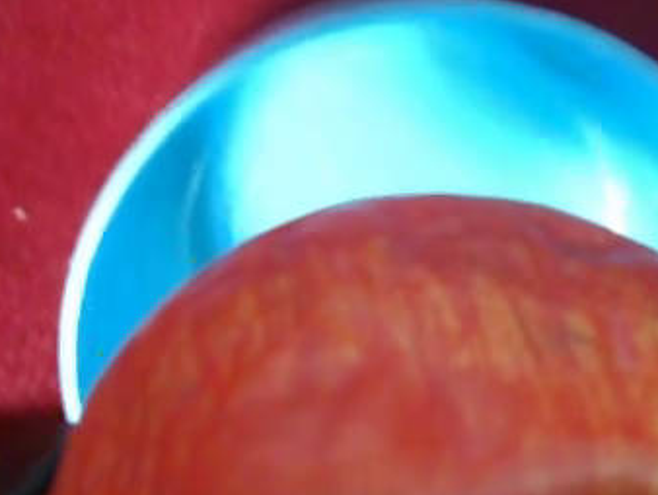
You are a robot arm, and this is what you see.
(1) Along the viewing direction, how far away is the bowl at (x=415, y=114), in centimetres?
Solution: Close to 21.9 cm.
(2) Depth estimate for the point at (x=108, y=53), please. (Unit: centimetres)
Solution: 22.2 cm.
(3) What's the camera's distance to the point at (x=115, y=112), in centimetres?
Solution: 22.6 cm or so.
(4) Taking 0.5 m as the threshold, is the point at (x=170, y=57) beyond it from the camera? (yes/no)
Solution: No.
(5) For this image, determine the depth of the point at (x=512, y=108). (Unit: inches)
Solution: Close to 8.6 in.
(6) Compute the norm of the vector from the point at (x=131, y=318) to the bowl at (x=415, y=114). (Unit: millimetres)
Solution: About 64 mm.
